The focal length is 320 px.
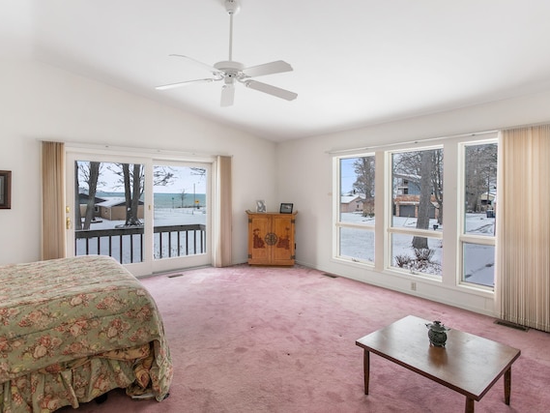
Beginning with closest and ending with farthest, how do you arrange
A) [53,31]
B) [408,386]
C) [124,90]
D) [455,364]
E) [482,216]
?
1. [455,364]
2. [408,386]
3. [53,31]
4. [482,216]
5. [124,90]

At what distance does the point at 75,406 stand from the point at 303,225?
4.32 metres

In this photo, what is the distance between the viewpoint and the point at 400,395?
212cm

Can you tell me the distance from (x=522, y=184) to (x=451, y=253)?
1055 mm

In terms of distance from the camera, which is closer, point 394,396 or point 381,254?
point 394,396

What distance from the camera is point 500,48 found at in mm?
2527

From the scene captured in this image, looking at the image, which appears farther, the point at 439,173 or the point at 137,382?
the point at 439,173

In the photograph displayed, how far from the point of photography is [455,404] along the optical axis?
79.9 inches

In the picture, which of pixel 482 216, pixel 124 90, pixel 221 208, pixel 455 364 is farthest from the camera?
pixel 221 208

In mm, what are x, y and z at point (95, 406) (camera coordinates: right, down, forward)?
(-1111, 1235, 1953)

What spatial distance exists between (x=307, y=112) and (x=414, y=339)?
316cm

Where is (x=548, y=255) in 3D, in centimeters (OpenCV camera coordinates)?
(255, 46, 306)

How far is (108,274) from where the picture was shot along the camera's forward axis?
2.37 metres

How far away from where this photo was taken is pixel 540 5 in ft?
6.72

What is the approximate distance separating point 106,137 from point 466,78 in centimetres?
432

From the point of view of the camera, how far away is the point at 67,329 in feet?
5.90

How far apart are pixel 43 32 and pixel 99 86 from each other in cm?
118

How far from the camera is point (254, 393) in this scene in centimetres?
212

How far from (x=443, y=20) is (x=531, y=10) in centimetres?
50

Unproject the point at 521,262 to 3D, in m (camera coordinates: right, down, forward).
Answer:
(2.42, 0.55, 3.22)

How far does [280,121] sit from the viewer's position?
489cm

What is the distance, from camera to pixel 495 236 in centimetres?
347
